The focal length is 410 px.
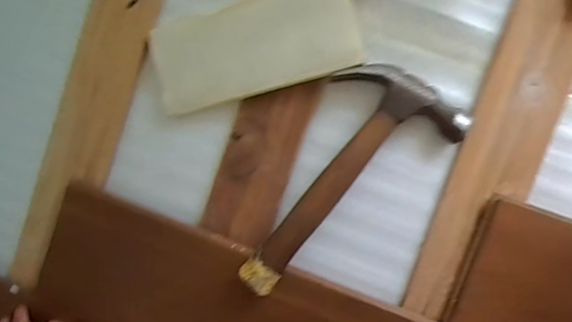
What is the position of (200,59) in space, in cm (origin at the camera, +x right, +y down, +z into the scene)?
(-9.7, -11.5, 47.2)

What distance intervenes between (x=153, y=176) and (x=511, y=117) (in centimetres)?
39.0

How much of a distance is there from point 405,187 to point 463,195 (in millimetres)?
61

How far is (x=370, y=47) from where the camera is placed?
1.463 feet

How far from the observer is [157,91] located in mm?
471

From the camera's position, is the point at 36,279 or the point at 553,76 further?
the point at 36,279

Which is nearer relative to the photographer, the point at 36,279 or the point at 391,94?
the point at 391,94

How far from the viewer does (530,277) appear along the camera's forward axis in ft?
1.386

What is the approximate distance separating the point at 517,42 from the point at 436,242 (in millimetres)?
229

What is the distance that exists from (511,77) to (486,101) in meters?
0.034

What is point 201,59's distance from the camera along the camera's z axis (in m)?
0.472

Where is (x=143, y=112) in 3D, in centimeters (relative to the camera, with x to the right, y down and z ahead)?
(-16.1, -5.5, 46.7)

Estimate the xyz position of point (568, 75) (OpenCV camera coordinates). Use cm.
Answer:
(29.1, -8.8, 42.7)

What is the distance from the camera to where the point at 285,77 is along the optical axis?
1.529ft

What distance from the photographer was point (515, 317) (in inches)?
17.21

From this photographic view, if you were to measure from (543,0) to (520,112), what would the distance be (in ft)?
0.382

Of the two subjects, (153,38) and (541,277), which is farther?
(153,38)

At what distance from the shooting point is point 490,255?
0.421 m

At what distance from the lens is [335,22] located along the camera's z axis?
44.4 cm

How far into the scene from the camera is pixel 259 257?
44.1 centimetres

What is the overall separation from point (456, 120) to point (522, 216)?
0.116 meters
